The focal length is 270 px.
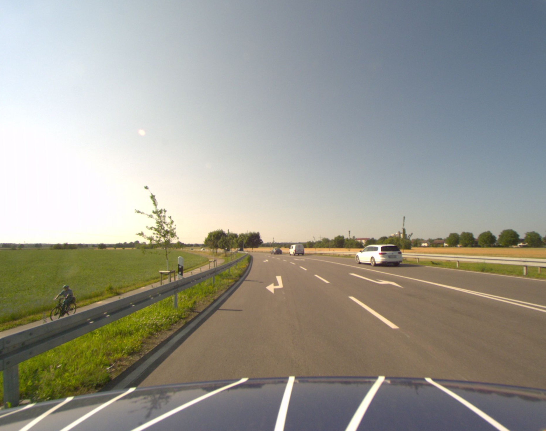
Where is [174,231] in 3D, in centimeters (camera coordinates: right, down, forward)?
(-521, 93, 1465)

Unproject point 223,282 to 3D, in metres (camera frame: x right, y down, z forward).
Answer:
(-2.25, 3.10, 12.15)

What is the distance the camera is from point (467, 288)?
862 centimetres

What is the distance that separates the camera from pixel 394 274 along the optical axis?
1300 cm

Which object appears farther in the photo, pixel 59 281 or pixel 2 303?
pixel 59 281

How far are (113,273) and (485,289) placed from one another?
41160 millimetres

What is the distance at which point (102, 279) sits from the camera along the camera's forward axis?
30796 millimetres

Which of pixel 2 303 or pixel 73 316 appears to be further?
pixel 2 303

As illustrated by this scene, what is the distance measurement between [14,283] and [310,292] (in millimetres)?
31800

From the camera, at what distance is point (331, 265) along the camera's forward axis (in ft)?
68.2

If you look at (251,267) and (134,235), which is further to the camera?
(251,267)

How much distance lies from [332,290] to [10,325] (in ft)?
50.1

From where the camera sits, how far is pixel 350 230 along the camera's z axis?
138 ft

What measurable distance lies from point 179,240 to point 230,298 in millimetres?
7439

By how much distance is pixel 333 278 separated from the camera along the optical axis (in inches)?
490

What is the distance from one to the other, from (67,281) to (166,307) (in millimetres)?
29916

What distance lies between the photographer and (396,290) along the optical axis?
8.77 m

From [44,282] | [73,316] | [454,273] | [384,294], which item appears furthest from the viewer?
[44,282]

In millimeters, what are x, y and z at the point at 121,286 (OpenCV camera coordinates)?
(-13743, 6543, 24828)

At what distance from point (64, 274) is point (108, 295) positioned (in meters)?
21.5

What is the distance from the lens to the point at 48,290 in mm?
23081

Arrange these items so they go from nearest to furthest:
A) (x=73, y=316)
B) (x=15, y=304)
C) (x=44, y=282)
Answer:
(x=73, y=316) → (x=15, y=304) → (x=44, y=282)

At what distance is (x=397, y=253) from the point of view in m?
15.1
